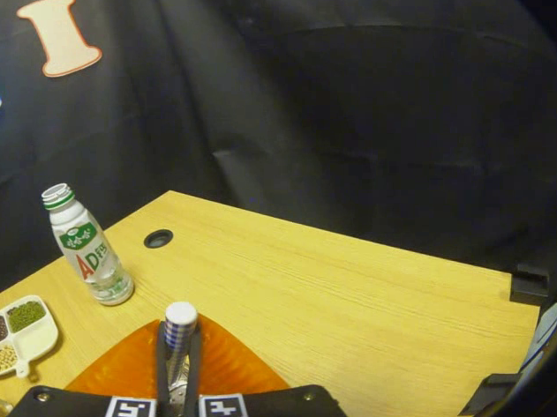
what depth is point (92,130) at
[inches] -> Around 23.2 in.
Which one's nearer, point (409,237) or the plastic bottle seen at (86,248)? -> Closer: the plastic bottle seen at (86,248)
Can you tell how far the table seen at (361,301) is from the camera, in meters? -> 0.319 m or so.
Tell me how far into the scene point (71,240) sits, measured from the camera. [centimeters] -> Approximately 26.4 cm.
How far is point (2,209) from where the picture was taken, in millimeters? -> 413 mm from the camera.
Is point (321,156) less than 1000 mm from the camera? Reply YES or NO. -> YES
